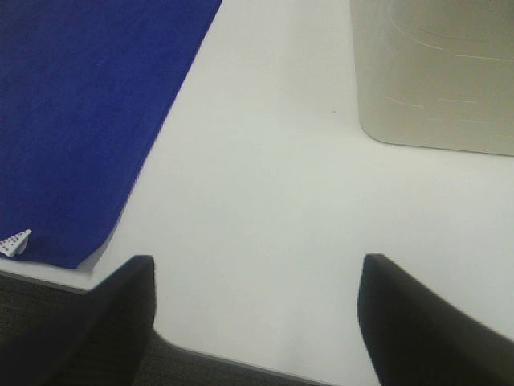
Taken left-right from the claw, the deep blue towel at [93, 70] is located 17.8 centimetres to the left.
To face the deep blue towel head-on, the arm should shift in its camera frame up.
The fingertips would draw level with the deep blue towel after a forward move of 37.6 centimetres.
